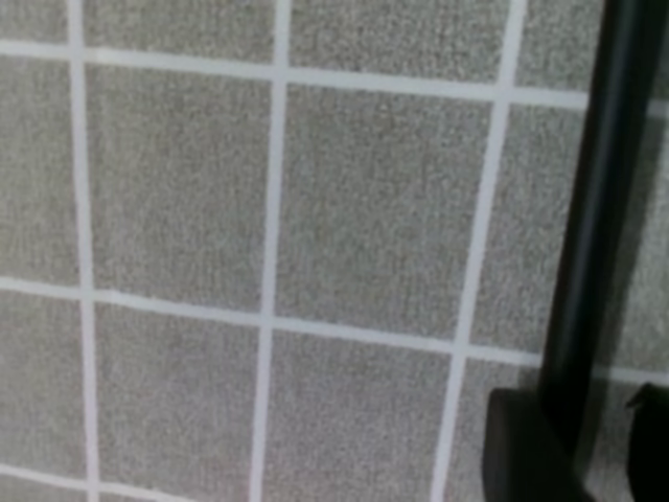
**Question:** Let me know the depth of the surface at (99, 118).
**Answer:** About 119 millimeters

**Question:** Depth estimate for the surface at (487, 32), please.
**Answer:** About 107 millimeters

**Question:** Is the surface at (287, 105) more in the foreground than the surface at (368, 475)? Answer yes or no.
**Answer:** Yes

